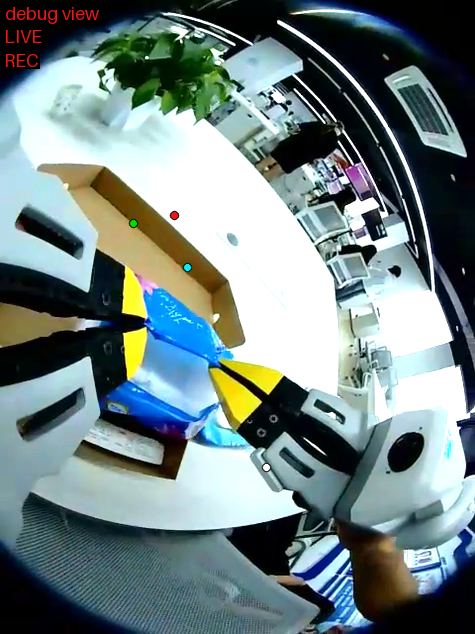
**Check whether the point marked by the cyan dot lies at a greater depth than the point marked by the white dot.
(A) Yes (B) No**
A

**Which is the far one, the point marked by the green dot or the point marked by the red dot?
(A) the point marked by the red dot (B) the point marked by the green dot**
A

